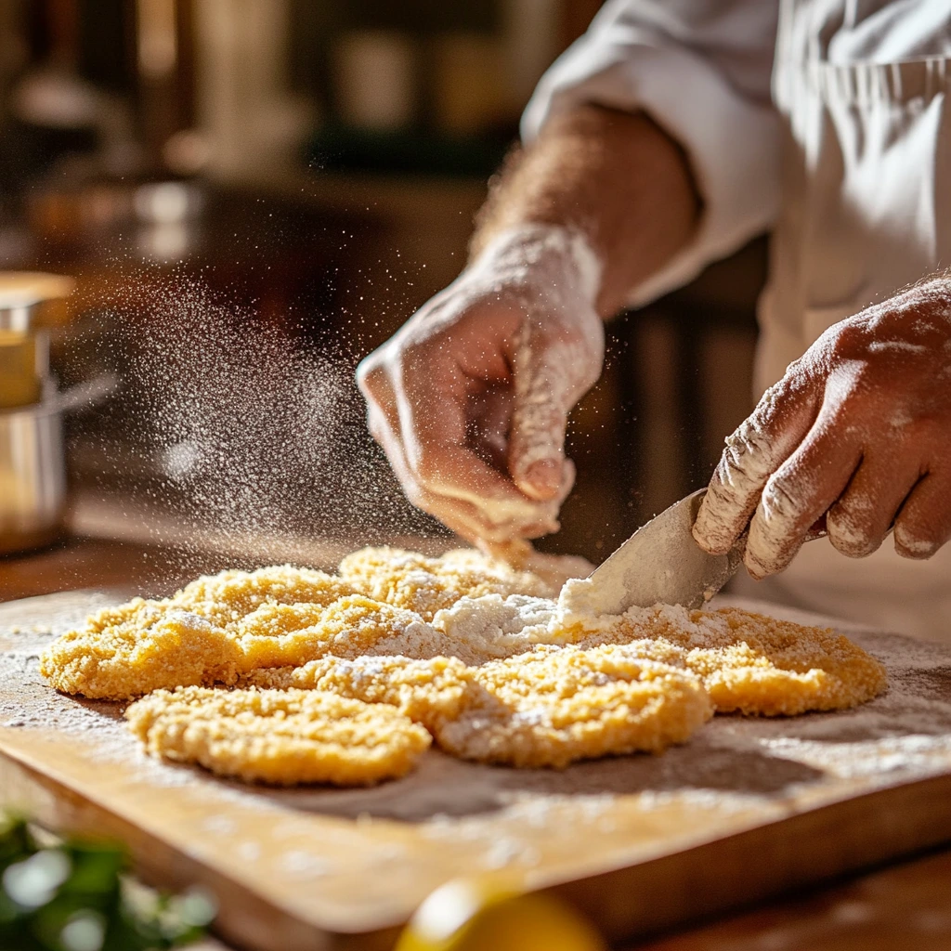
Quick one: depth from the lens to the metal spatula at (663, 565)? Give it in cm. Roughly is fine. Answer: ~79 cm
